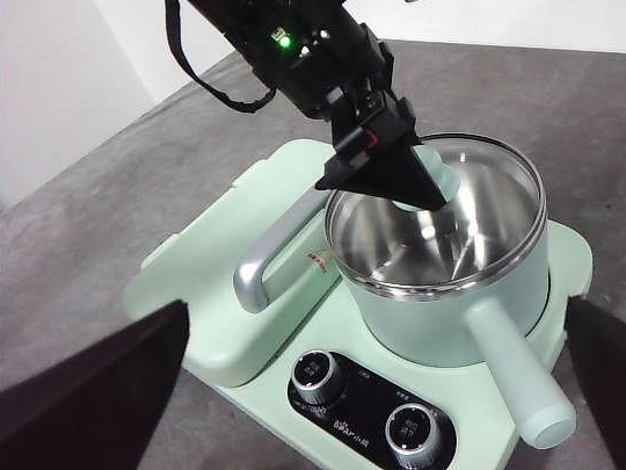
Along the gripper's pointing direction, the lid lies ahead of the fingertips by 0.237 m.
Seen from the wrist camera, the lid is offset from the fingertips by 0.058 m to the right.
